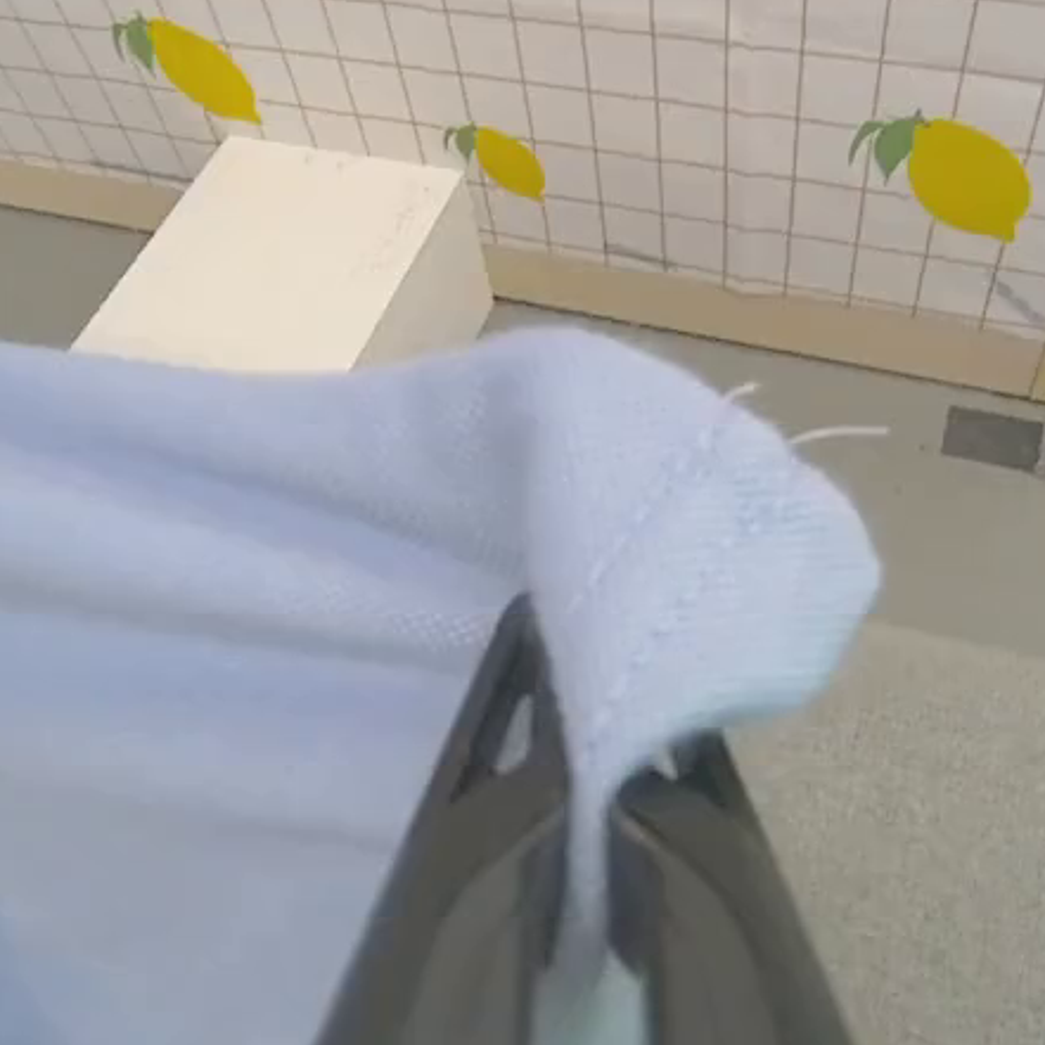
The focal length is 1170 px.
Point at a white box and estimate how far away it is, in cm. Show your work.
Pixel: (297, 261)
Endpoints: (149, 241), (491, 292)
Apparent size = √((491 - 149)² + (292 - 241)²) = 346 px
Actual size ≈ 27.9 cm
Depth = focal length × actual size / apparent size = 1170 × 27.9 / 346 = 94.3 cm
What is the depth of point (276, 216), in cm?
92.3
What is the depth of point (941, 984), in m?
0.344
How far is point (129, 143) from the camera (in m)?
1.036
